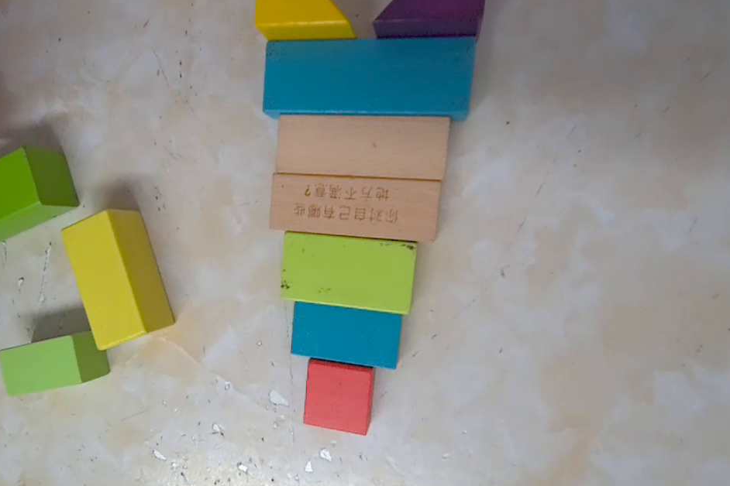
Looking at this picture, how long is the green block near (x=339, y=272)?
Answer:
2.3 inches
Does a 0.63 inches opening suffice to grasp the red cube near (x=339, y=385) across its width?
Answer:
no
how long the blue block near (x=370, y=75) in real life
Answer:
3.5 inches
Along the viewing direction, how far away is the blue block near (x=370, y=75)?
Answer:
8.8 inches
